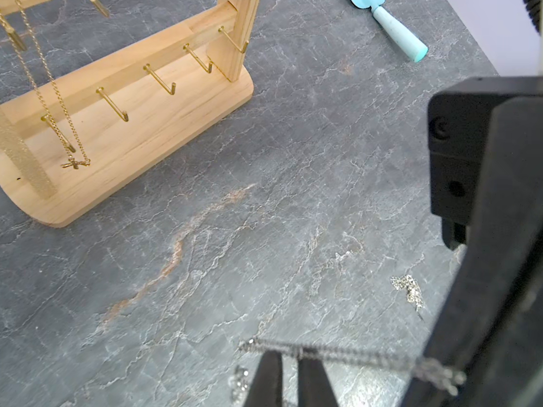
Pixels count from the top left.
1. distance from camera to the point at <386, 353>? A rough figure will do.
Approx. 33 centimeters
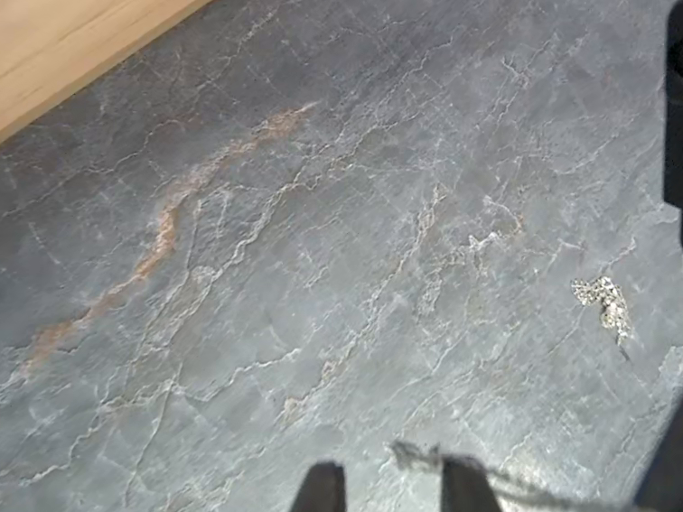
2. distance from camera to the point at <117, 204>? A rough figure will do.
Approx. 29 centimeters
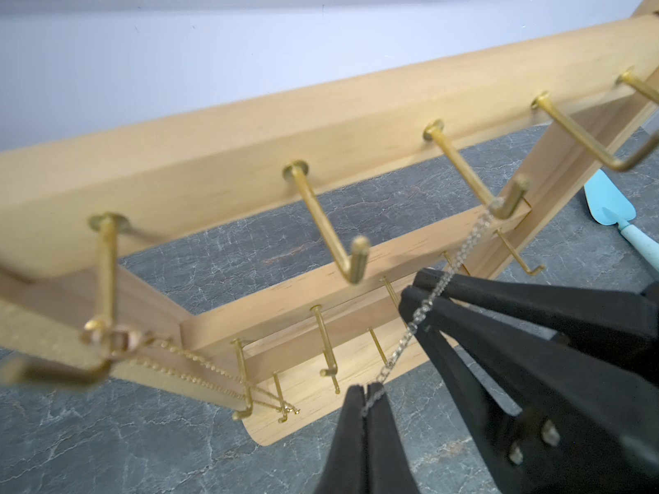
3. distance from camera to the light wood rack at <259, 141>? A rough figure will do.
Approx. 6 centimeters
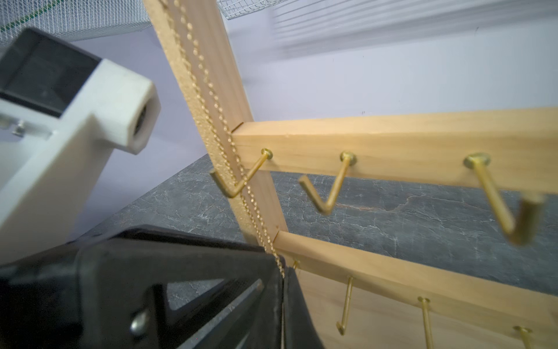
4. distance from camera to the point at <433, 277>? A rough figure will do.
Approx. 11 centimeters
